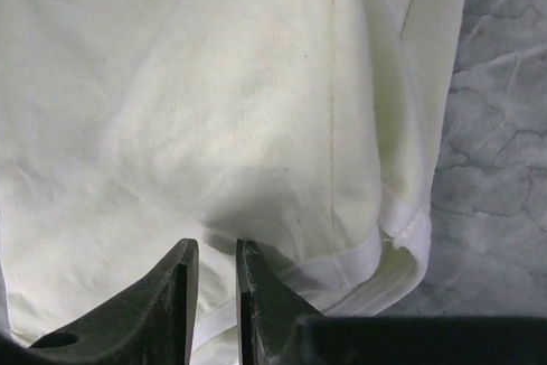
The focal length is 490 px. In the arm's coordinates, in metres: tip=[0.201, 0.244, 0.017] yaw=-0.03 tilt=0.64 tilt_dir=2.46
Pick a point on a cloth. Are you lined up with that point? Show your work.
Cloth: at (209, 61)
Going straight down, the gripper lands at: (219, 250)
Gap right in the picture ≈ 0.001 m
Gap up in the picture ≈ 0.059 m
Picture right, in the arm's axes = (cos(yaw), sin(yaw)) = (cos(-0.03), sin(-0.03)) = (1.000, -0.030)
Picture up, in the arm's axes = (-sin(yaw), cos(yaw)) = (0.030, 1.000)
Move = gap right * picture right + gap up * picture up = 0.001 * (1.000, -0.030) + 0.059 * (0.030, 1.000) = (0.003, 0.059) m
New position = tip + move = (0.201, 0.244) + (0.003, 0.059) = (0.204, 0.303) m
Length of the move = sqrt(0.003^2 + 0.059^2) = 0.059 m
Lined up (within 0.02 m)? 0.059 >= 0.02, so no
